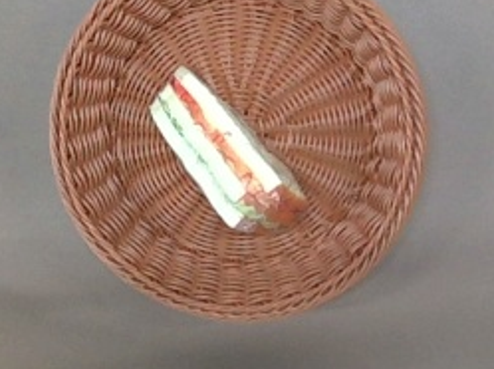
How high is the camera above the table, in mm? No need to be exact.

651

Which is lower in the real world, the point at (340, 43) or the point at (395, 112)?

point at (340, 43)

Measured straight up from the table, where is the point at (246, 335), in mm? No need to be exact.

0

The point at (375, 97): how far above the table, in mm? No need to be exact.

21

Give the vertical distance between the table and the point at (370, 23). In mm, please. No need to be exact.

56

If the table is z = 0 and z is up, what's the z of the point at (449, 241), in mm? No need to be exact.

0

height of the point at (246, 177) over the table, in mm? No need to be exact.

120

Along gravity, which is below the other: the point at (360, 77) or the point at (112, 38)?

point at (360, 77)

